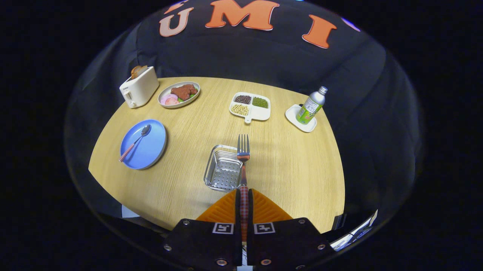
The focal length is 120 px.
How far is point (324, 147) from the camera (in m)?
0.394
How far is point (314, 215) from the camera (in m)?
0.252
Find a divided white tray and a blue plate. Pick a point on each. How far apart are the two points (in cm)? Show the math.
Divided white tray: pixel (259, 113), depth: about 43.5 cm
Blue plate: pixel (145, 153), depth: about 29.7 cm
Difference across the image: about 40.3 cm
Depth difference = 43.5 - 29.7 = 13.8 cm
Total distance = sqrt(difference across the image^2 + depth difference^2) = sqrt(40.3^2 + 13.8^2) = 42.6 cm
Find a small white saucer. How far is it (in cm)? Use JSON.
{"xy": [291, 113], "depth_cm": 46.3}
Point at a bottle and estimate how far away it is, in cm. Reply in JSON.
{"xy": [316, 100], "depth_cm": 32.7}
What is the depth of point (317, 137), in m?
0.418
